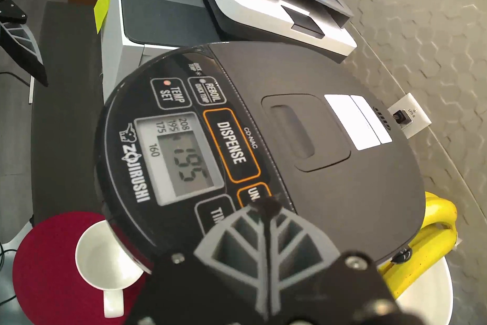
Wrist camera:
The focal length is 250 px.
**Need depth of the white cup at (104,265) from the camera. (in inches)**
10.3 inches.

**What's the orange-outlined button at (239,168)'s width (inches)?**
0.7 inches.

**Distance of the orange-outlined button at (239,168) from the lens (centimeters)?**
12.8 centimeters.

